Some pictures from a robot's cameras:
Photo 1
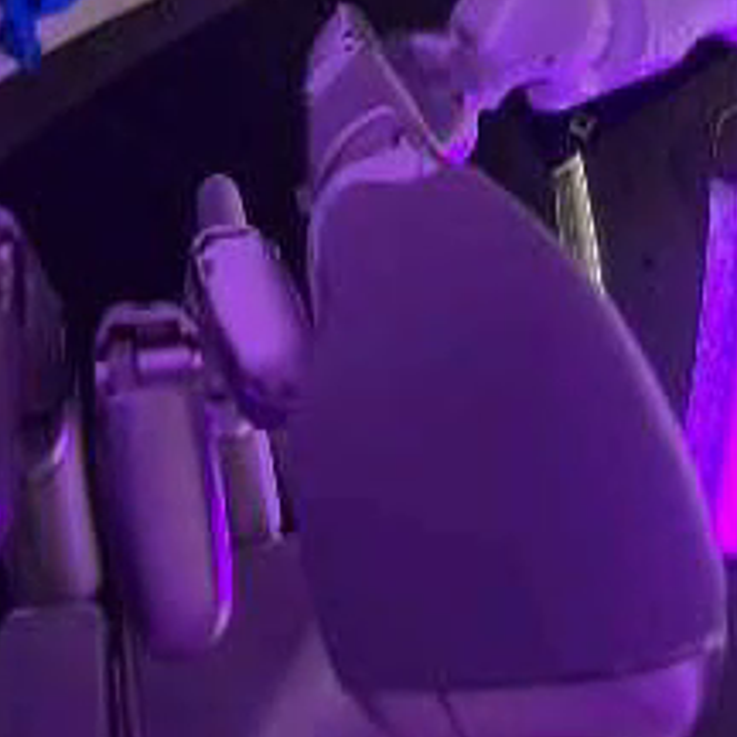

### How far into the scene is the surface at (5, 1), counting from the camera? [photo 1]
136 mm.

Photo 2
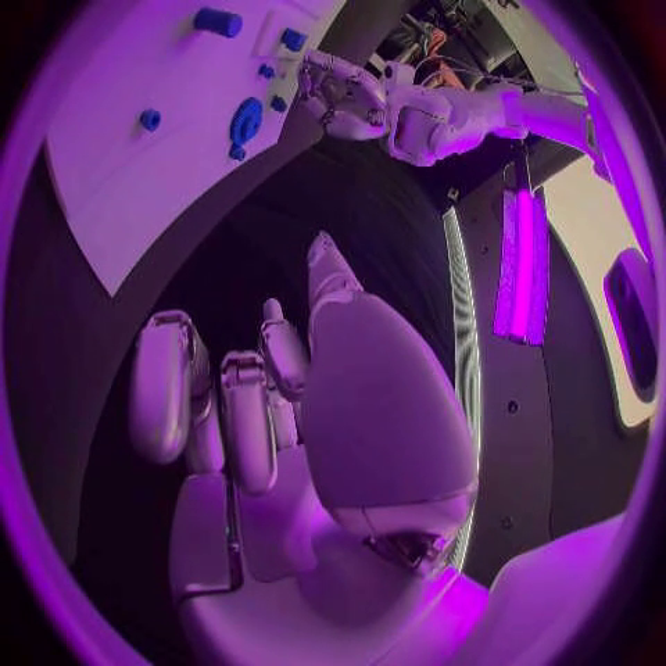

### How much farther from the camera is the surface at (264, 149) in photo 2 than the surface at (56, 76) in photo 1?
40 mm.

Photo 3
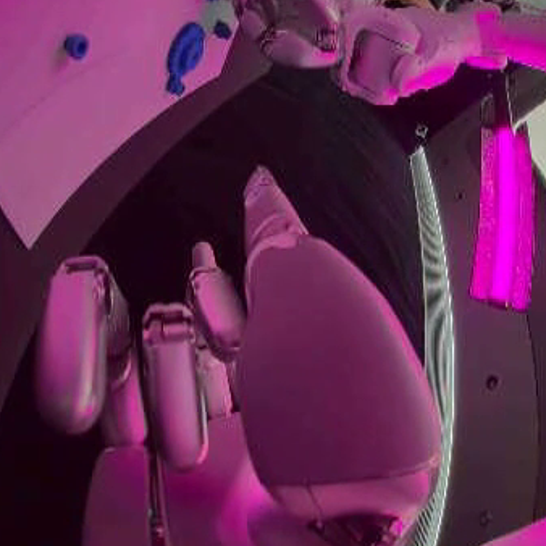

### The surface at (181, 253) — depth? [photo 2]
247 mm.

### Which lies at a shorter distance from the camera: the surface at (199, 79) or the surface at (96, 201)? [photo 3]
The surface at (96, 201).

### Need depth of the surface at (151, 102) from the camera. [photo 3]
219 mm.

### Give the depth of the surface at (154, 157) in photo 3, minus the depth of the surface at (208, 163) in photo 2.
146 mm.

